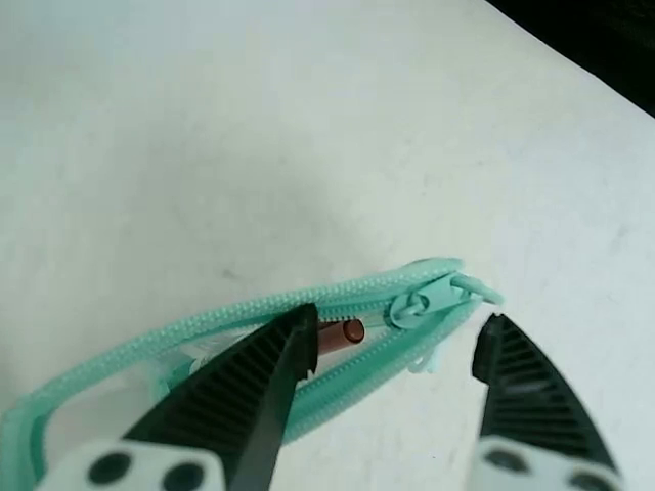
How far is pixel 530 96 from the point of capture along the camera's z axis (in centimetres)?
40.5

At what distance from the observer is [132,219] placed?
33.2cm

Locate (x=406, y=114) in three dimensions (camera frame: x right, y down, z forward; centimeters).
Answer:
(5.7, -11.0, 38.5)

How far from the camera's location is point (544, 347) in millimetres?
345

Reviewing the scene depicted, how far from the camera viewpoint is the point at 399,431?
1.039ft

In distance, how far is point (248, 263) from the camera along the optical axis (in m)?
0.33

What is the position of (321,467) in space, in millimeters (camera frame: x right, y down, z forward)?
(-11, 146, 304)

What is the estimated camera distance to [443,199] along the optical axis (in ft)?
1.21

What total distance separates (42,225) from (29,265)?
2.9cm

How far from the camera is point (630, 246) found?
0.38m

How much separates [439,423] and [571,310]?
0.446 ft

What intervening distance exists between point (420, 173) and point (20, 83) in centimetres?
31.4

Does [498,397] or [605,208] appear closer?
[498,397]

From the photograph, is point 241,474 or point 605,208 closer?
point 241,474

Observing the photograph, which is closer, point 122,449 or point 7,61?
point 122,449

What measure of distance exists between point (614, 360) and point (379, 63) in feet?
0.99

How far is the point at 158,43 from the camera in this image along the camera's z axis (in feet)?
1.22

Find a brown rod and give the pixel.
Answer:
[342,330]
